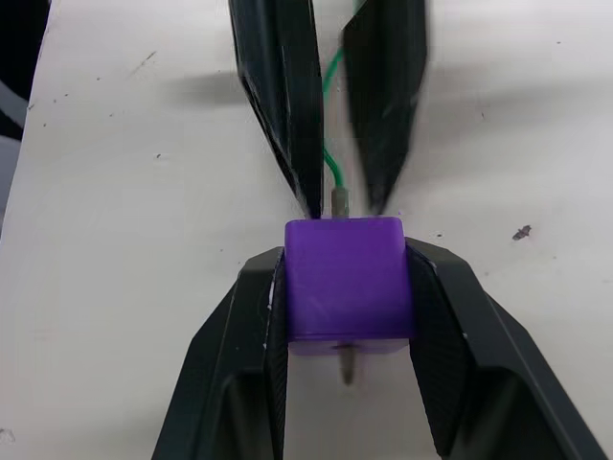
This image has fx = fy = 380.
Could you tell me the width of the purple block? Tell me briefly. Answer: Approximately 27 millimetres.
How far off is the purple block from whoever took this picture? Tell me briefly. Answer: 84 millimetres or so.
